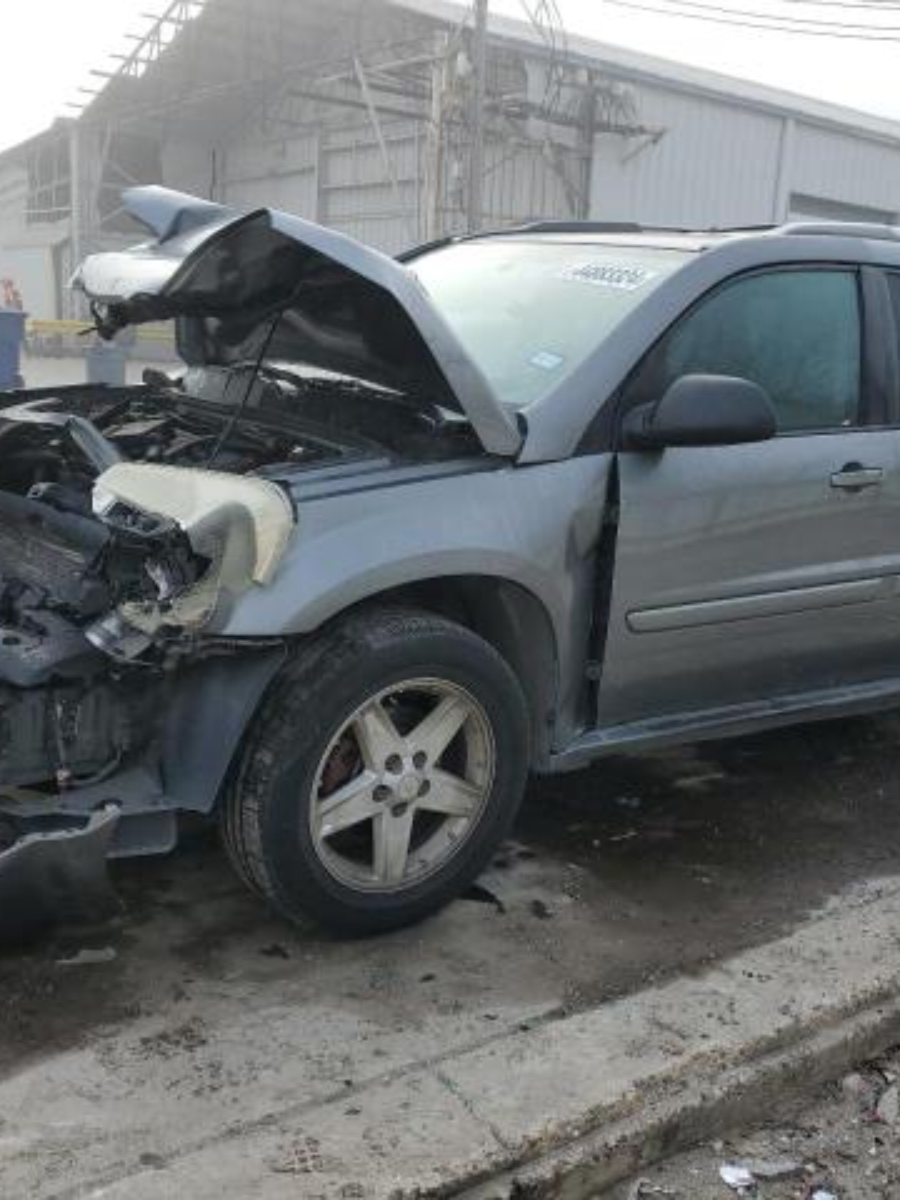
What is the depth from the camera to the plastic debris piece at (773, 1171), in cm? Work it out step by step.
Opposite edges: (747, 1170), (804, 1168)
Physical size across the view ≈ 11.4 cm
Size in pixels = √((804 - 747)² + (1170 - 1168)²) = 57 px
Focal length ≈ 1310 px
Depth = focal length · physical size / size in pixels = 1310 · 11.4 / 57 = 262.0 cm
